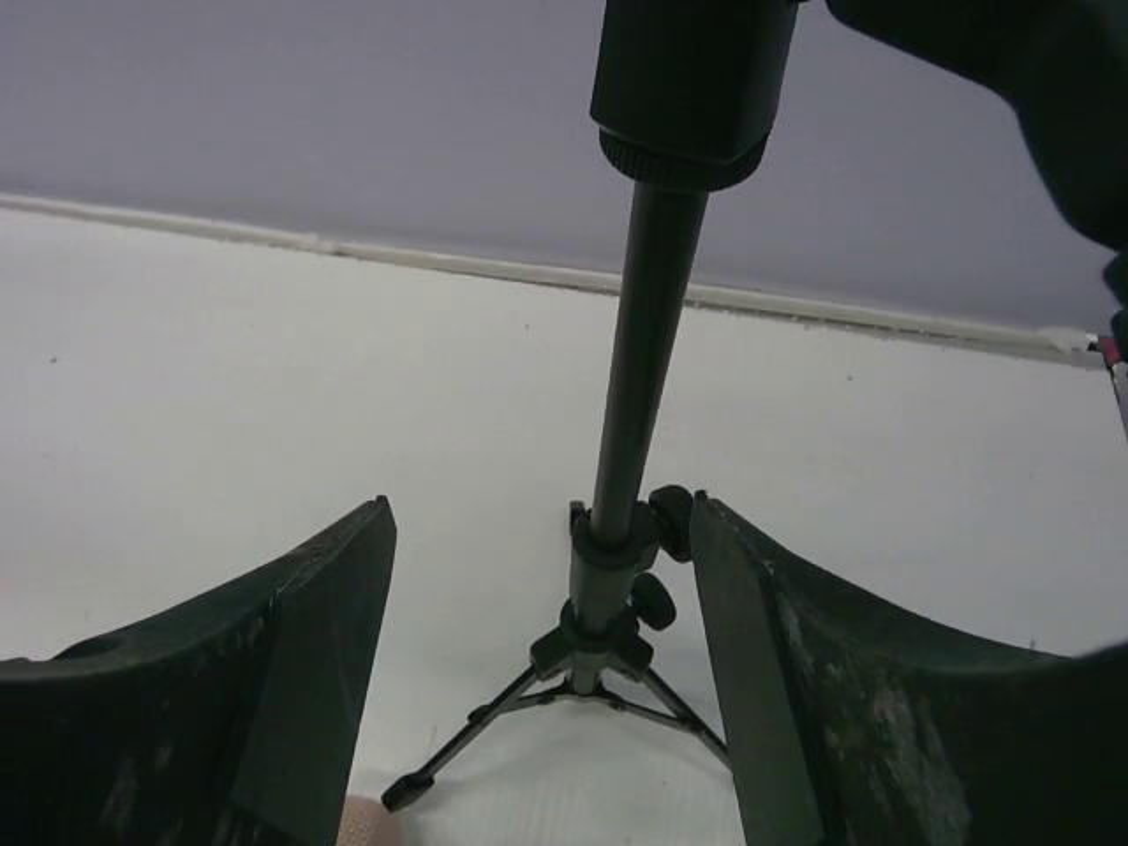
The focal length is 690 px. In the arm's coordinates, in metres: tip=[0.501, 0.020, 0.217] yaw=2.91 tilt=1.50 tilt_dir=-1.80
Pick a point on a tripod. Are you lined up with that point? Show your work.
Tripod: at (617, 598)
Spot straight below the gripper: (554, 672)
Error right in the image ~ 0.020 m
Error up in the image ~ 0.009 m
Image right, in the arm's axes = (cos(yaw), sin(yaw)) = (cos(2.91), sin(2.91)) = (-0.973, 0.230)
Image up, in the arm's axes = (-sin(yaw), cos(yaw)) = (-0.230, -0.973)
Move = error right * image right + error up * image up = 0.020 * (-0.973, 0.230) + 0.009 * (-0.230, -0.973) = (-0.022, -0.004) m
New position = tip + move = (0.501, 0.020) + (-0.022, -0.004) = (0.479, 0.016) m
Distance to move = sqrt((-0.022)**2 + (-0.004)**2) = 0.022 m
Lined up (within 0.02 m)? 0.022 >= 0.02, so no
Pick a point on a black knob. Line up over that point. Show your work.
Black knob: at (653, 603)
Spot straight below the gripper: (554, 672)
Error right in the image ~ 0.036 m
Error up in the image ~ 0.026 m
Image right, in the arm's axes = (cos(yaw), sin(yaw)) = (cos(2.91), sin(2.91)) = (-0.973, 0.230)
Image up, in the arm's axes = (-sin(yaw), cos(yaw)) = (-0.230, -0.973)
Move = error right * image right + error up * image up = 0.036 * (-0.973, 0.230) + 0.026 * (-0.230, -0.973) = (-0.041, -0.017) m
New position = tip + move = (0.501, 0.020) + (-0.041, -0.017) = (0.460, 0.003) m
Distance to move = sqrt((-0.041)**2 + (-0.017)**2) = 0.044 m
Already lined up (within 0.02 m)? 0.044 >= 0.02, so no
